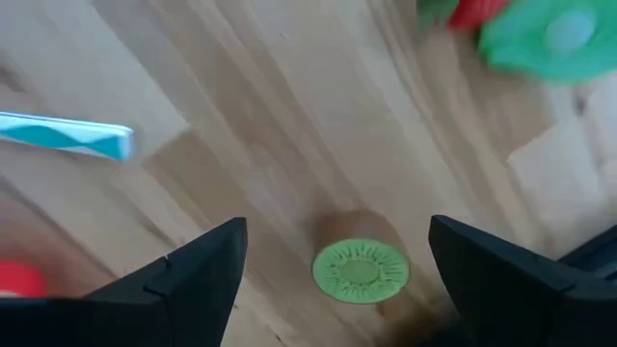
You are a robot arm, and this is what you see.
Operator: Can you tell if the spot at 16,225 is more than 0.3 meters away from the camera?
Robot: no
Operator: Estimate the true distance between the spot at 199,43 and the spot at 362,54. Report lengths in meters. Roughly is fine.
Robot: 0.08 meters
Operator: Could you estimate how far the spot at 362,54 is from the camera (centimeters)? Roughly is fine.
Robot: 15 centimeters
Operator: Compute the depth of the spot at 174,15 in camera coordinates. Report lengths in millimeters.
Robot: 141 millimeters
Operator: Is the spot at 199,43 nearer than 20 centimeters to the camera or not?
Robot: yes
